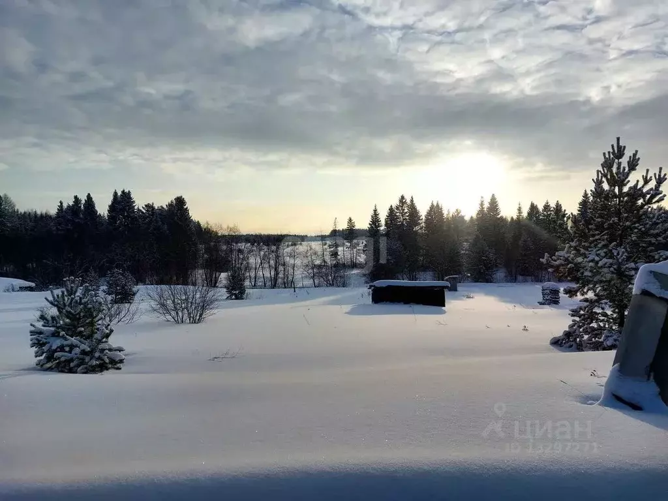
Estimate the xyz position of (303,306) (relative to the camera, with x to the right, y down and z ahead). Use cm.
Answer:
(-142, 260, 2020)

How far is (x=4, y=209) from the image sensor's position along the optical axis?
2010 inches

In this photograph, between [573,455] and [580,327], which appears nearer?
[573,455]

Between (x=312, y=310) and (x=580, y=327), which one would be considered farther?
(x=312, y=310)

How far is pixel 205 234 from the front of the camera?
49.8 meters

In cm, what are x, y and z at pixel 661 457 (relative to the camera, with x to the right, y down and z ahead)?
(210, 132, 277)

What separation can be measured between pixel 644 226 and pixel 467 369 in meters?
7.45

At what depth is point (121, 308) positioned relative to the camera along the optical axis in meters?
15.2

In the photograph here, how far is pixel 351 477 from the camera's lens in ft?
8.59

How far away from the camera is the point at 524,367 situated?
5582mm

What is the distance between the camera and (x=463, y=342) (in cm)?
1017

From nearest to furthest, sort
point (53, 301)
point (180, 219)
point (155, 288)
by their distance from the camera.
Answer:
point (53, 301), point (155, 288), point (180, 219)

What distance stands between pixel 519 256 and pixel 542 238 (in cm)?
445

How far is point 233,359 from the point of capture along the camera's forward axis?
8055mm

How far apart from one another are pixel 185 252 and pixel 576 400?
1744 inches

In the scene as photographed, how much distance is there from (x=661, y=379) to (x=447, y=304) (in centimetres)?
1757

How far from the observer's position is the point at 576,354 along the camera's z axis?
6691 mm

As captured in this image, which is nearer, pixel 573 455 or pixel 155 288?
pixel 573 455

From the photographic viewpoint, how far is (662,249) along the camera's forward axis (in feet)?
37.7

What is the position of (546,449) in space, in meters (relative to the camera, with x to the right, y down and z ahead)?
(1.43, 1.33, 2.91)

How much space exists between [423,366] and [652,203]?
7779mm

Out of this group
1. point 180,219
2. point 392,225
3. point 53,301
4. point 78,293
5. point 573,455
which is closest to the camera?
point 573,455

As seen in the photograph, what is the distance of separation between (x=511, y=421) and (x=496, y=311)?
54.6 ft
